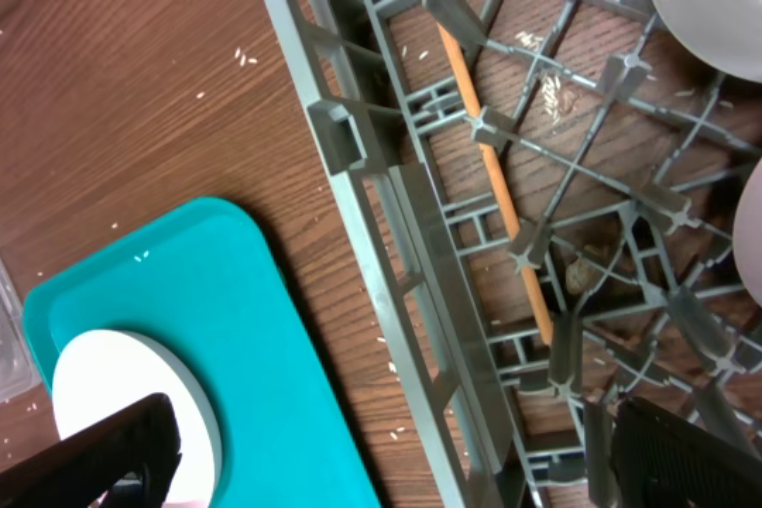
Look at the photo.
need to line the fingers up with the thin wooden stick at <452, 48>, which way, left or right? right
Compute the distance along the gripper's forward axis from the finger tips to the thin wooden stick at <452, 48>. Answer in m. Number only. 0.180
